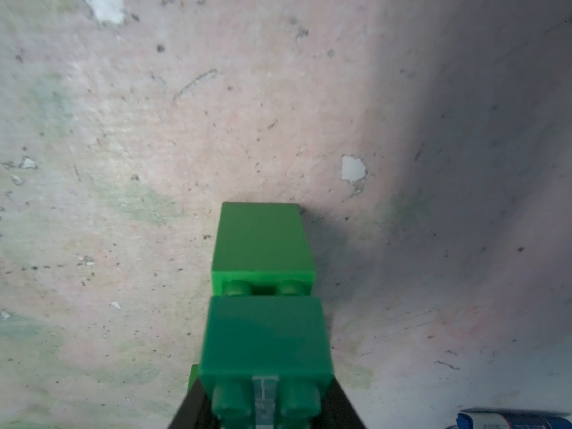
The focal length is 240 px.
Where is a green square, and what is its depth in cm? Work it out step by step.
Pixel: (265, 334)
Edges: (203, 347), (329, 344)
Size in pixels = sqrt((329 - 203)^2 + (347 - 344)^2) = 126 px
Real size: about 3.3 cm
Depth = focal length * real size / size in pixels = 240 * 3.3 / 126 = 6.3 cm
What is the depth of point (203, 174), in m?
0.095
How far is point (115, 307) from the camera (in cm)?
13.5
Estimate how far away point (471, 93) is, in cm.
8.3
